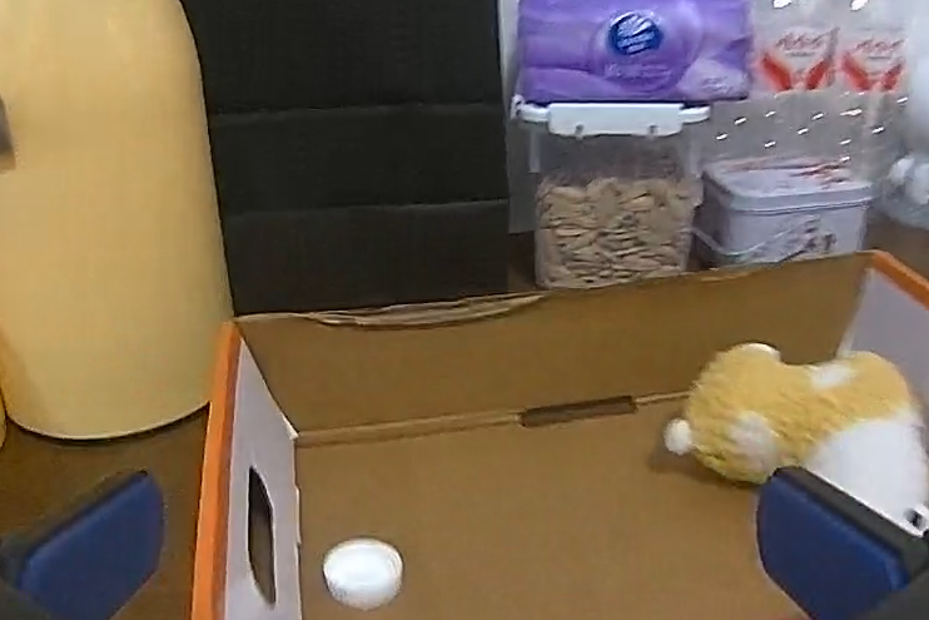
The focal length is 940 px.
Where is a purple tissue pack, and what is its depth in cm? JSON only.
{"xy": [596, 33], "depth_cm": 52.9}
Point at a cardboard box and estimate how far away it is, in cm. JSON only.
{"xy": [582, 576], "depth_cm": 35.2}
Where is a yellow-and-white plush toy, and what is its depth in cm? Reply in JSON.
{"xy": [840, 417], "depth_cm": 35.6}
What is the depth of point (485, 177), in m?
0.574
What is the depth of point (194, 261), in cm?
46.2
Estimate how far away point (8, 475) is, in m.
0.422
